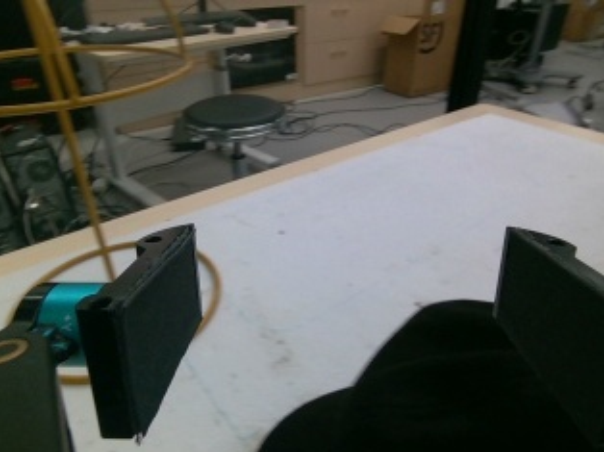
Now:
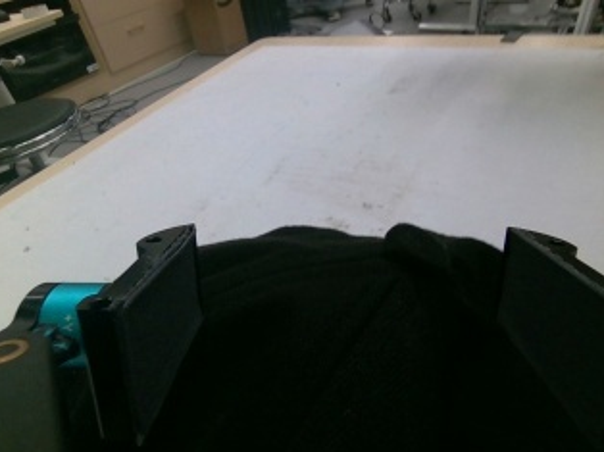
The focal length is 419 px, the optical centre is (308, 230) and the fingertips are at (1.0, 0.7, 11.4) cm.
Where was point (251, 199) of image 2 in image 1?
[481, 260]
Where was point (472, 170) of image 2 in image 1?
out of view
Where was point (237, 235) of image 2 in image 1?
[470, 291]
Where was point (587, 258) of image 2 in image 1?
out of view
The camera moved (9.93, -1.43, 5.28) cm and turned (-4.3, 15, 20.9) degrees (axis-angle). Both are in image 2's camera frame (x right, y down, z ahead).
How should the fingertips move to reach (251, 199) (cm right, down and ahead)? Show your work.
Same point in image 1: (481, 260)
Lens distortion: small
Corrected for the turn = (481, 260) rotated by (4.3, -15, -20.9) degrees = (359, 188)
Parallax in x = 359 - 251 = 108 px
Pixels from centre = 359 - 308 = 51 px
Depth = (focal length * move right - pixels from centre * move ahead) / parallax = (419 * 9.93 - 51 * 5.28) / 108 = (4160.67 - 269.28) / 108 = 3891.39 / 108 = 36.0 cm
Right of the camera = (x - centre x) * depth / focal length = (251 - 308) * 36.0 / 419 = -4.9 cm
Down from the camera = (y - centre y) * depth / focal length = (199 - 230) * 36.0 / 419 = -2.7 cm
From the fingertips = (right, down, depth) - fingertips = (-4.9, -2.7, 36.0) - (1.0, 0.7, 11.4) = (-5.9, -3.4, 24.6) cm
Is that point where the fingertips would close? no
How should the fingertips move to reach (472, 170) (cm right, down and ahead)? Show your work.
Same point in image 1: out of view, so can't triangulate
Depth ~ 34.3 cm
Right of the camera = (x - centre x) * depth / focal length = (472 - 308) * 34.3 / 419 = 13.4 cm
Down from the camera = (y - centre y) * depth / focal length = (170 - 230) * 34.3 / 419 = -4.9 cm
From the fingertips = (right, down, depth) - fingertips = (13.4, -4.9, 34.3) - (1.0, 0.7, 11.4) = (12.4, -5.6, 22.9) cm
Is that point where the fingertips would close? no
